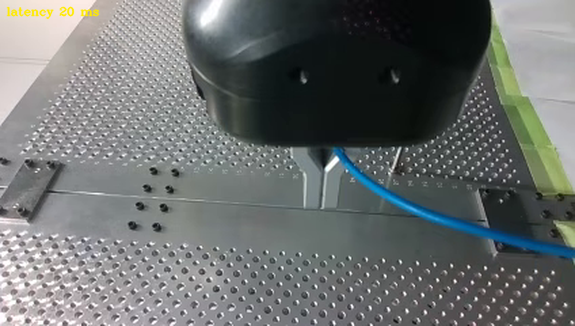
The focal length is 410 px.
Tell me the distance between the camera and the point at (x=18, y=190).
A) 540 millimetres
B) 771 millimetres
A
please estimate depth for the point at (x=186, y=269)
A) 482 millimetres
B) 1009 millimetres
A
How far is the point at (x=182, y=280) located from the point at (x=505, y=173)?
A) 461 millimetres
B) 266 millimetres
A
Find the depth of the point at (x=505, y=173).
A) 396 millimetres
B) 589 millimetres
B
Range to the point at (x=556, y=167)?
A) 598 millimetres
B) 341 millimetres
A
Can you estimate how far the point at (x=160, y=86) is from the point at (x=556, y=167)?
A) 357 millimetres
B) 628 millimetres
B
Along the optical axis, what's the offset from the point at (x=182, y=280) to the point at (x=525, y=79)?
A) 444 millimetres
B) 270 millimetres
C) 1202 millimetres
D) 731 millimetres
B
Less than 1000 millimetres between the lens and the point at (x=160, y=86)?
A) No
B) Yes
B
